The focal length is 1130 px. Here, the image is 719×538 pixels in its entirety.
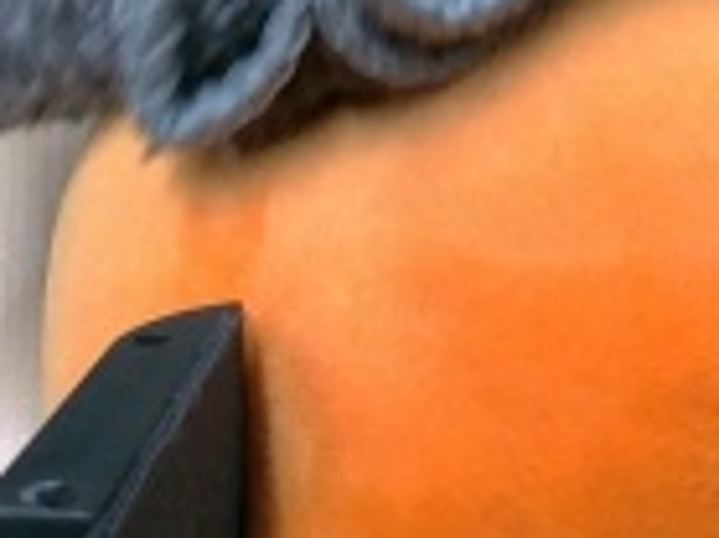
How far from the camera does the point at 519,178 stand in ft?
0.34

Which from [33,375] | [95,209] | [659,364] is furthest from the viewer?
[33,375]

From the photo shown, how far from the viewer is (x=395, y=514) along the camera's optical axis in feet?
0.29

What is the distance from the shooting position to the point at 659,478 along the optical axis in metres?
0.08

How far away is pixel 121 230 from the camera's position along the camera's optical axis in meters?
0.10

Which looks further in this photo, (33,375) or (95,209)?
(33,375)

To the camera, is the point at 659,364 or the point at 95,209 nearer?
the point at 659,364

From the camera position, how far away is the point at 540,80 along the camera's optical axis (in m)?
0.10

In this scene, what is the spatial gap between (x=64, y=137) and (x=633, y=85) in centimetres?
15.4

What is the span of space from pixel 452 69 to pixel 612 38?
0.052 feet

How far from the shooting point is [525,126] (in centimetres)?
10.3

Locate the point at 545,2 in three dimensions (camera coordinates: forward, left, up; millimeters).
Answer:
(93, -16, 22)

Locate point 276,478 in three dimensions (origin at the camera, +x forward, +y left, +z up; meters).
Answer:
(0.093, 0.007, -0.017)

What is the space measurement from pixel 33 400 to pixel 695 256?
0.13 m

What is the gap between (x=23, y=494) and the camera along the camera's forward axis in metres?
0.07

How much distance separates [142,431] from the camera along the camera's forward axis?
76mm

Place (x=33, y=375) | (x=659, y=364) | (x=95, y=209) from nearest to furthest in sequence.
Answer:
(x=659, y=364), (x=95, y=209), (x=33, y=375)

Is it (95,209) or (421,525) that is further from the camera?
(95,209)

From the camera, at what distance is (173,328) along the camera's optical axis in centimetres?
9.3

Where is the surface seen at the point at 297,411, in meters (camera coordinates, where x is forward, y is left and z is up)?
(0.092, 0.005, -0.012)

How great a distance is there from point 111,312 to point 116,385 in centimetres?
2.2
